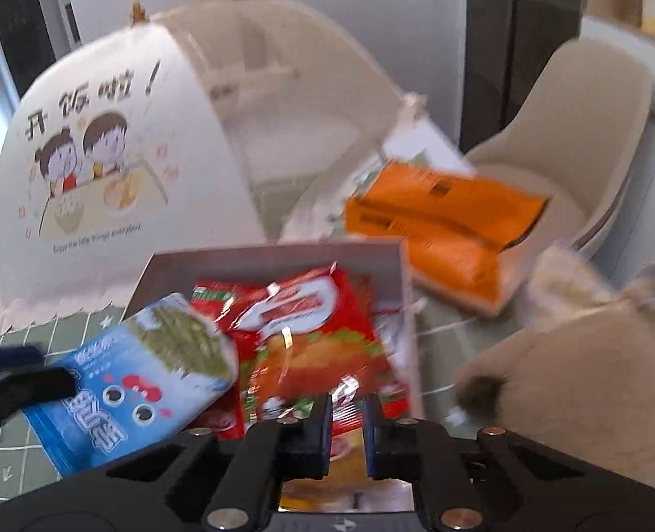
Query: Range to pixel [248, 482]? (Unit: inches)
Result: 2.5 inches.
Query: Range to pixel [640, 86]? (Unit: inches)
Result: 25.9 inches.
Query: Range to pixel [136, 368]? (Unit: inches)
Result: 8.4 inches.
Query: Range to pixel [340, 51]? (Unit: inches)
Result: 20.2 inches.
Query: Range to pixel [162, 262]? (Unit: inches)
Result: 11.6 inches.
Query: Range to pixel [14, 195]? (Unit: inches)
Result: 13.7 inches.
